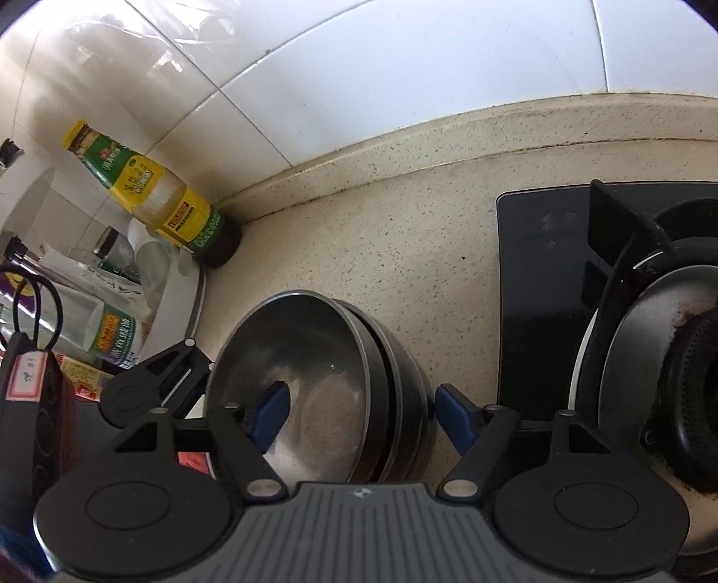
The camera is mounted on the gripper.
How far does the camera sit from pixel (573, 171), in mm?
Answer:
215 millimeters.
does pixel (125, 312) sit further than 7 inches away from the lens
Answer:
yes
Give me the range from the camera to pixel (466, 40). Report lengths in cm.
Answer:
Maybe 18.0 centimeters.
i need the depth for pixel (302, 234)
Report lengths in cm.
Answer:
I'd say 34.8 centimeters.
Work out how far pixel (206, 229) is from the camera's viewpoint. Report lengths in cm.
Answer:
Roughly 36.5 centimeters from the viewpoint.
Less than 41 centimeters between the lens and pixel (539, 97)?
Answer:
yes
